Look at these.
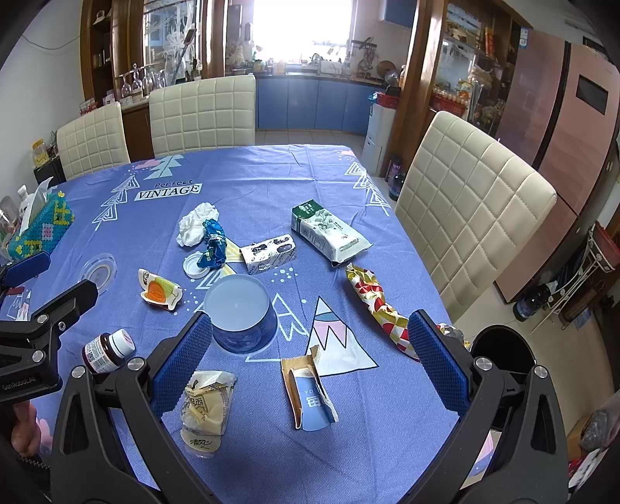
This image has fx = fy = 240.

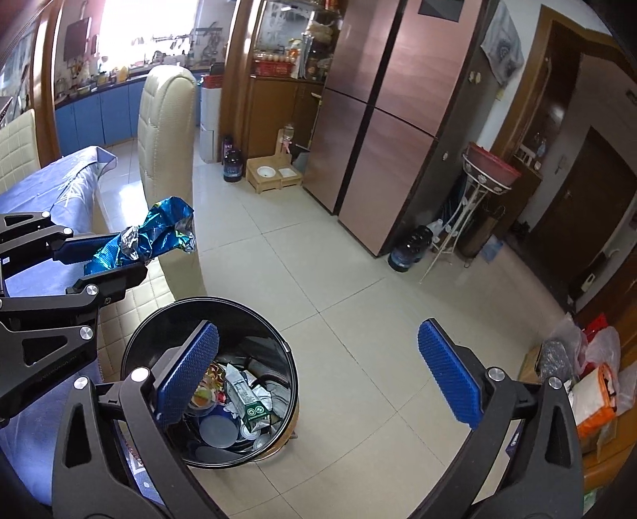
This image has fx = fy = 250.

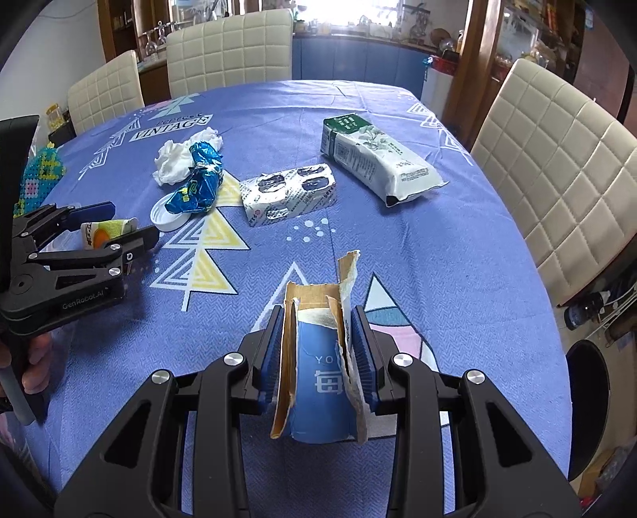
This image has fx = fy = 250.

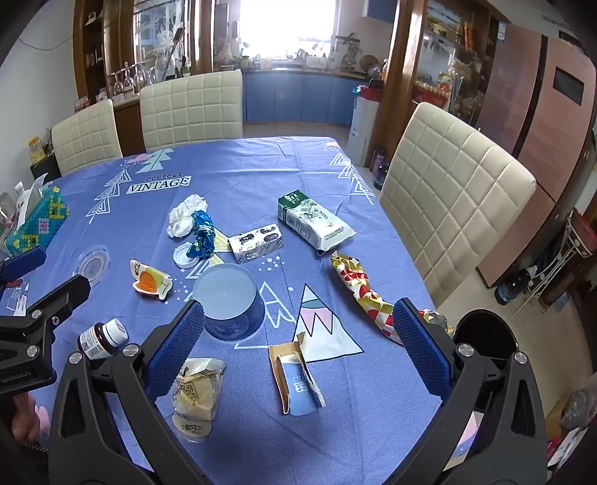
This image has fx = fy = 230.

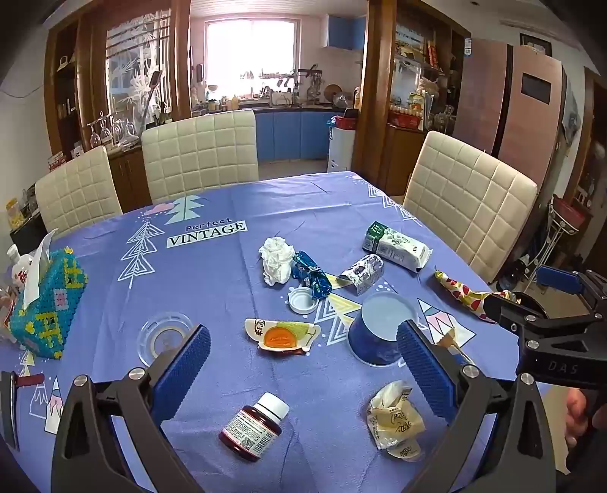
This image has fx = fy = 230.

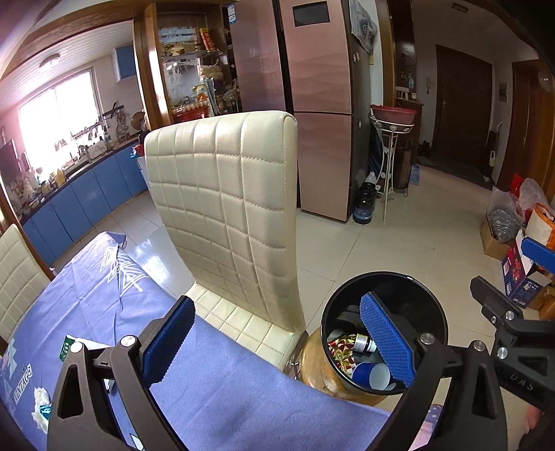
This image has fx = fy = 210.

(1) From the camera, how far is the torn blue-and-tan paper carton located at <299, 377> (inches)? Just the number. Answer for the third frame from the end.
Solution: 8.3
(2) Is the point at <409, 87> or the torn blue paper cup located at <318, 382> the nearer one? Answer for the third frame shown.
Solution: torn blue paper cup located at <318, 382>
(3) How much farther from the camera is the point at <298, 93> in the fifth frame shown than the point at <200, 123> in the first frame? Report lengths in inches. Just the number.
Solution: 85.9
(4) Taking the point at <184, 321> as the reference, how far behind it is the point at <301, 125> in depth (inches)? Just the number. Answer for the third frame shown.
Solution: 6.0
